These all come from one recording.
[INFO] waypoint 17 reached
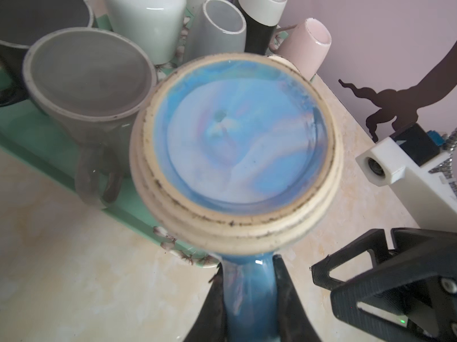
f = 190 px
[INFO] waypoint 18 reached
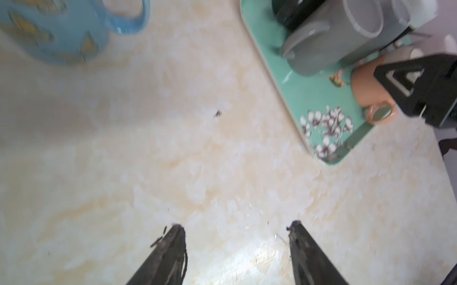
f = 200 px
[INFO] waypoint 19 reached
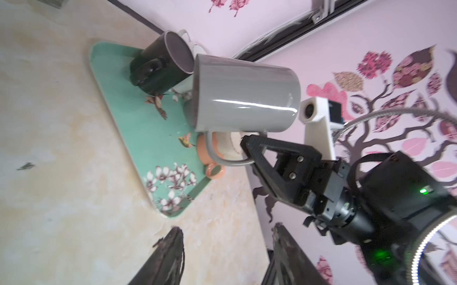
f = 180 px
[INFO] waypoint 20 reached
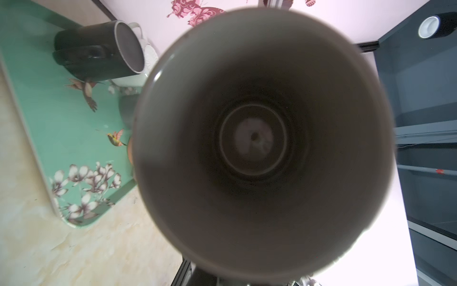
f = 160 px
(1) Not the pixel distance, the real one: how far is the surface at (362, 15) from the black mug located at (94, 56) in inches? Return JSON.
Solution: {"value_in": 31.2}
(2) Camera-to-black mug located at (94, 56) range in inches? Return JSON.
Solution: {"value_in": 9.0}
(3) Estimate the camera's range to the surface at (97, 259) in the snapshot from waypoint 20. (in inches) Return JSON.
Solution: {"value_in": 10.9}
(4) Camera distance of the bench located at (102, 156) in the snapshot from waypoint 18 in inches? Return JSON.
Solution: {"value_in": 8.5}
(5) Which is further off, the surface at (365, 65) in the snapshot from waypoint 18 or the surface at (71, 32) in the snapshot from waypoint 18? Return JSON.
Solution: {"value": "surface at (365, 65) in the snapshot from waypoint 18"}
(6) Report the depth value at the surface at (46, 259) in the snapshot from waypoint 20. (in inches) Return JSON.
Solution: {"value_in": 8.2}
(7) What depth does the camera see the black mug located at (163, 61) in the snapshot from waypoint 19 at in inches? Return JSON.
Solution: {"value_in": 11.4}
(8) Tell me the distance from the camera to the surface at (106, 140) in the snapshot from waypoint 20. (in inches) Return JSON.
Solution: {"value_in": 12.7}
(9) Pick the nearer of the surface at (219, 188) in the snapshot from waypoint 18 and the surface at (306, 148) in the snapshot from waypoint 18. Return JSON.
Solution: {"value": "surface at (219, 188) in the snapshot from waypoint 18"}
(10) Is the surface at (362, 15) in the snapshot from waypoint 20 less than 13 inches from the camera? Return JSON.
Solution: {"value": false}
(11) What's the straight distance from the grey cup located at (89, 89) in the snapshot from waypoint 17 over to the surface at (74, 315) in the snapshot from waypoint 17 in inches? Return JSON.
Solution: {"value_in": 7.4}
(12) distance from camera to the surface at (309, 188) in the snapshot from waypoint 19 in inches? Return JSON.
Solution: {"value_in": 7.7}
